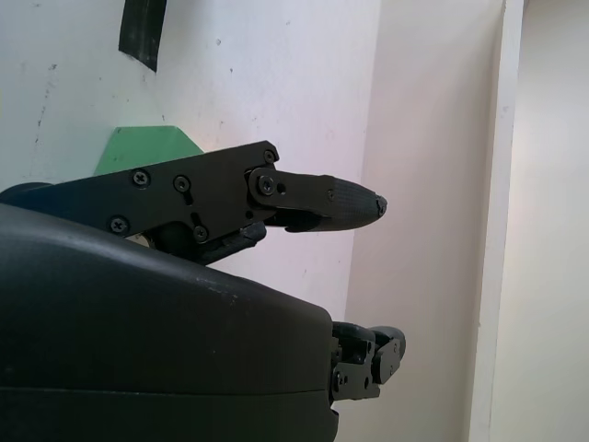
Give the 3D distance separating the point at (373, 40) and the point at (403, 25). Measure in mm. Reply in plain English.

As the crow flies, the point at (373, 40) to the point at (403, 25) is 85 millimetres.

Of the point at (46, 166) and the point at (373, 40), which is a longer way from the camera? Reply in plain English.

Measured from the camera, the farther of the point at (46, 166) and the point at (373, 40) is the point at (373, 40).

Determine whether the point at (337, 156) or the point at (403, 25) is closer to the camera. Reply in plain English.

Checking the point at (337, 156) against the point at (403, 25), the one with less depth is the point at (337, 156).

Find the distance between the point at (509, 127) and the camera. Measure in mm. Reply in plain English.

The photo places the point at (509, 127) at a depth of 638 millimetres.

